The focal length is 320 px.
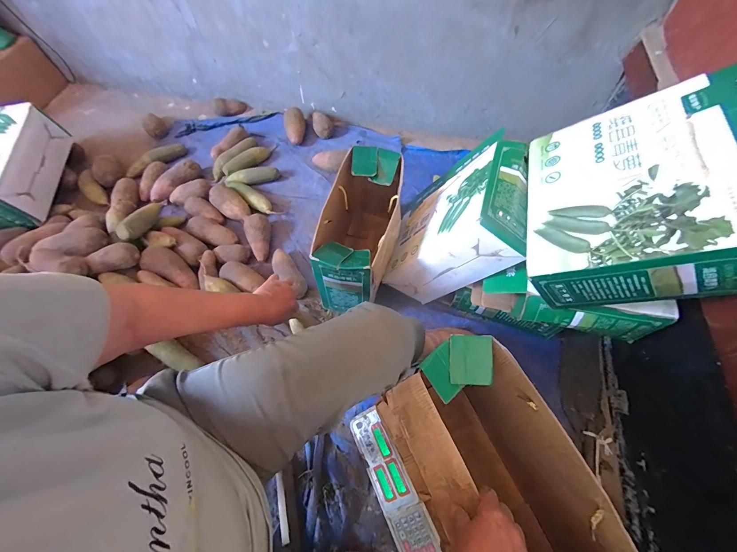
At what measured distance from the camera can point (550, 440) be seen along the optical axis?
0.45 metres

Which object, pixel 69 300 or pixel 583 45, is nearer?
pixel 69 300

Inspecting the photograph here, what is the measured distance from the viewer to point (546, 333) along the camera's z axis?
809 millimetres

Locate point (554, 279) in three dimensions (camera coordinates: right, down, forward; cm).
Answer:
(30.6, 0.5, 52.3)

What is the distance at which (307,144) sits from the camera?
1201mm

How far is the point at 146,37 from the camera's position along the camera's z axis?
3.615ft

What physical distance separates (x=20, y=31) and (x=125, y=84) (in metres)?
0.28

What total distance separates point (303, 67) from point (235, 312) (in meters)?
1.01

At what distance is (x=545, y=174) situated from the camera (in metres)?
0.61

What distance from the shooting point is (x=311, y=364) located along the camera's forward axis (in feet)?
1.25

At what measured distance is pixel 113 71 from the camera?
1192mm

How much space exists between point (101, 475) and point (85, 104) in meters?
1.57

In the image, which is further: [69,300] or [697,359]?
[697,359]

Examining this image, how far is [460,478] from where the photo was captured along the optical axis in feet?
1.30

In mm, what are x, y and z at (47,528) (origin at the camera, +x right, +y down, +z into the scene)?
(-160, 126, 158)

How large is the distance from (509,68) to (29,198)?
1.41m

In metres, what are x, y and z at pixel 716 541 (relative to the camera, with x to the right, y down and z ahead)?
(0.526, 0.401, 0.481)

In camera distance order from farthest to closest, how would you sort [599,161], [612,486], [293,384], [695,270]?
1. [612,486]
2. [599,161]
3. [695,270]
4. [293,384]

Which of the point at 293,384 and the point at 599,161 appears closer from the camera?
the point at 293,384

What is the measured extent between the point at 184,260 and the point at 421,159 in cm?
84.4

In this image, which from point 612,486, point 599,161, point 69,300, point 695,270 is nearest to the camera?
point 69,300

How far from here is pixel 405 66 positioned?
1051mm

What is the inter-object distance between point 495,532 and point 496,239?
1.456 ft
